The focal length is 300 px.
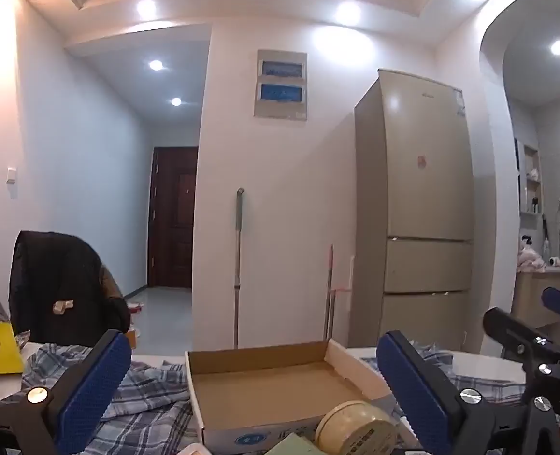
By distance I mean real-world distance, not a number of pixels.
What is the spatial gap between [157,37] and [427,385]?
2834 mm

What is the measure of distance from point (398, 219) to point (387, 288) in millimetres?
313

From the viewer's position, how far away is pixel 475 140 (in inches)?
60.82

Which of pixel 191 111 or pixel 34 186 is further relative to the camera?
pixel 191 111

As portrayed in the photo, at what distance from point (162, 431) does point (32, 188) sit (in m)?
2.145

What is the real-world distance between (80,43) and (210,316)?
2527 mm

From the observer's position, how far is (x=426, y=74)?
1.723m

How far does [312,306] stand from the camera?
1.739 m

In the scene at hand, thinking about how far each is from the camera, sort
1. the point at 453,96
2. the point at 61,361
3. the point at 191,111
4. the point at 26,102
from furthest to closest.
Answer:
the point at 191,111
the point at 26,102
the point at 453,96
the point at 61,361

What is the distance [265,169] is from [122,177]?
2.316 meters

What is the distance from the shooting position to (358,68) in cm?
168.7

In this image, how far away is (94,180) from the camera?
8.147ft

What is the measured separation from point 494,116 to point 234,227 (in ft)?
5.653

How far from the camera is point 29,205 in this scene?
152.4 cm

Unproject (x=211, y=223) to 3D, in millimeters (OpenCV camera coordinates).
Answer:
(-394, -25, 1682)

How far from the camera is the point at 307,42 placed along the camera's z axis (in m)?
1.657

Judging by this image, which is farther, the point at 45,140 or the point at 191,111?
the point at 191,111

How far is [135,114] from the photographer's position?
3371 mm

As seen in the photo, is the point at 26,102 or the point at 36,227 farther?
the point at 36,227

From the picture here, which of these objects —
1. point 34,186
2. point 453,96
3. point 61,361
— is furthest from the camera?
point 34,186

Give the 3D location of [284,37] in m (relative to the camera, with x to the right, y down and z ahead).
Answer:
(0.054, -1.231, 1.646)

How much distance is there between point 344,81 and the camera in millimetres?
1687

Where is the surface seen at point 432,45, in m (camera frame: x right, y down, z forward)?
(1.179, -1.385, 1.718)
